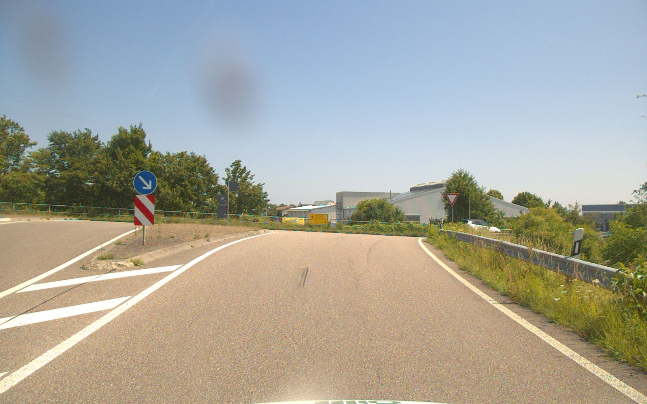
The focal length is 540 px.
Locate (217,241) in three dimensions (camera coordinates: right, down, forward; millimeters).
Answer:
(-3672, 1345, 17900)

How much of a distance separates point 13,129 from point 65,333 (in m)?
56.1

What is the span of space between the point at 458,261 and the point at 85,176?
44.8 m

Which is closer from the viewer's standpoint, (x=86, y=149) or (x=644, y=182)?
(x=644, y=182)

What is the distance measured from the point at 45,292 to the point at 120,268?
2.39 metres

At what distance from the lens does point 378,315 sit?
287 inches

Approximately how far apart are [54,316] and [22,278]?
131 inches

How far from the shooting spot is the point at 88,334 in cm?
594

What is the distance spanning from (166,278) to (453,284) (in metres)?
5.43

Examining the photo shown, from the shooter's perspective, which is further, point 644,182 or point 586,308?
point 644,182

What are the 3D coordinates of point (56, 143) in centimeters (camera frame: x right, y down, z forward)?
(-2666, -512, 5331)

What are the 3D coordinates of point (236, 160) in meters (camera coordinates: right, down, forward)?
(-9.47, -3.72, 55.61)

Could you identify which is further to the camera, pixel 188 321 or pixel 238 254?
pixel 238 254

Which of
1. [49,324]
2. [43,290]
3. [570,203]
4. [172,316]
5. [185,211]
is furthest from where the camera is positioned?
[570,203]

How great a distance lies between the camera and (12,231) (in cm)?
2022

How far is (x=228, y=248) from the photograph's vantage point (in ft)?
51.4

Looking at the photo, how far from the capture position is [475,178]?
58076mm

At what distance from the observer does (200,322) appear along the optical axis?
670 cm

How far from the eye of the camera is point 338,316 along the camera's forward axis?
7200 millimetres

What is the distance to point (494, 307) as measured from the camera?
27.4 ft

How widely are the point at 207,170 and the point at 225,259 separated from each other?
4393cm

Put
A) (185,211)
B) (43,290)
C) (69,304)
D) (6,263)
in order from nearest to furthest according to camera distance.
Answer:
(69,304)
(43,290)
(6,263)
(185,211)

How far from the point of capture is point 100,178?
5152 cm
